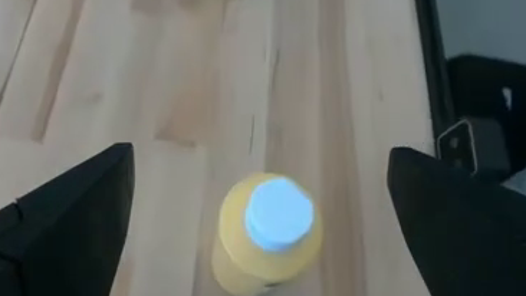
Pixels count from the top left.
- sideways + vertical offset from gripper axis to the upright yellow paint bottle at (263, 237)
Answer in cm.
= 0.7 to the right / 7.1 down
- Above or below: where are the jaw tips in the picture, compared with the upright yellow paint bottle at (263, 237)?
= above
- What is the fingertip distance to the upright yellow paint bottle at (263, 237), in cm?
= 9.6
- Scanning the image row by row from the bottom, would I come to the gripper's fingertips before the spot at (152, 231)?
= no
